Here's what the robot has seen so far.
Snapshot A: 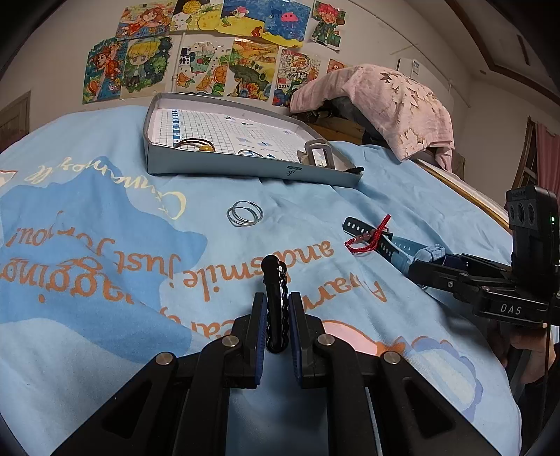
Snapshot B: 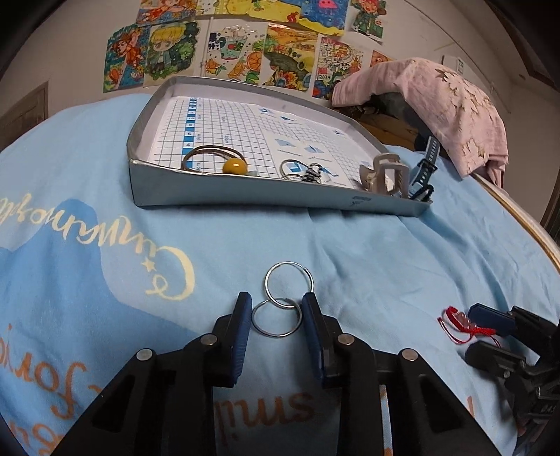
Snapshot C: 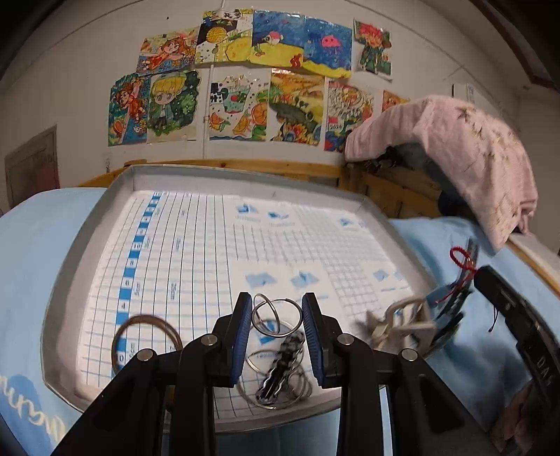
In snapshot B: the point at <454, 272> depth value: 6.1 in
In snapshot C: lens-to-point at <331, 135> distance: 36.5 in
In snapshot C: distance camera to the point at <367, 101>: 33.6 in
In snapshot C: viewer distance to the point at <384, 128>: 23.9 in
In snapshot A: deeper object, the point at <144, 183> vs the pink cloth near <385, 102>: the pink cloth near <385, 102>
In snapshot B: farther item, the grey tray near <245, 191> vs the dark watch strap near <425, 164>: the dark watch strap
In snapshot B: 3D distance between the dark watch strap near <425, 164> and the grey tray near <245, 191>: 9.2 in
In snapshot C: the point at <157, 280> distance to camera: 5.8 in
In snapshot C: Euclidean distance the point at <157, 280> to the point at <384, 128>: 31.0 in
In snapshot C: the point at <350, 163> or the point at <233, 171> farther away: the point at <350, 163>
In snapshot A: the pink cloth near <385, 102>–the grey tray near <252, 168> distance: 23.0 in
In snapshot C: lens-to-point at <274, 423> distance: 3.3 in
